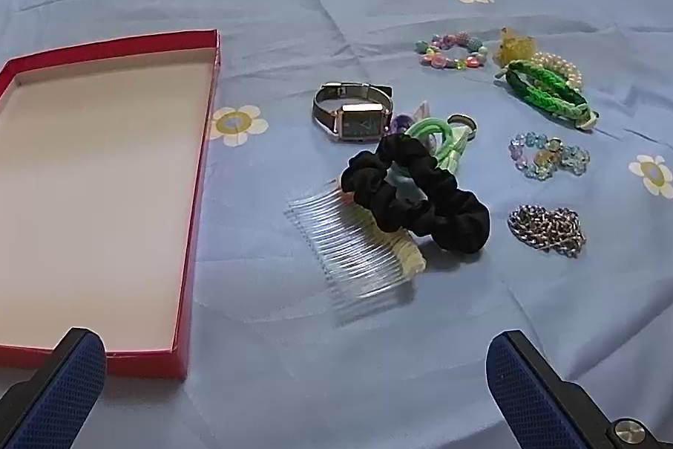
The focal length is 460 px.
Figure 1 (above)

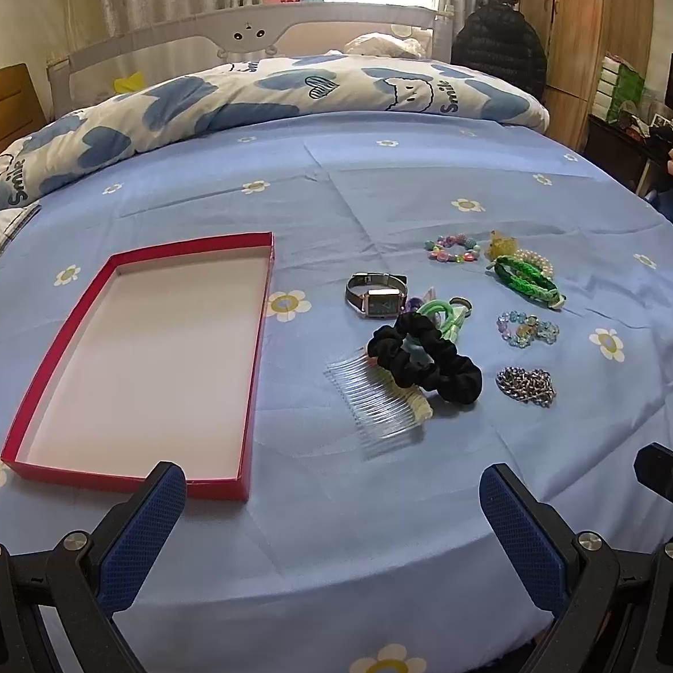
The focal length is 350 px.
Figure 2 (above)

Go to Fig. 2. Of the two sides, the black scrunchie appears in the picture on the right.
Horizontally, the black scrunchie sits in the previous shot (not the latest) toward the right.
